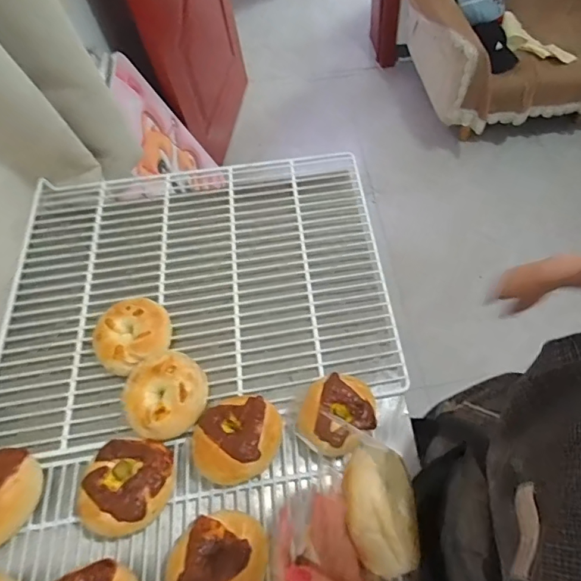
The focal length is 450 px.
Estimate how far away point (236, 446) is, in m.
0.577
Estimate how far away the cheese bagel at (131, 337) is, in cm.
68.6
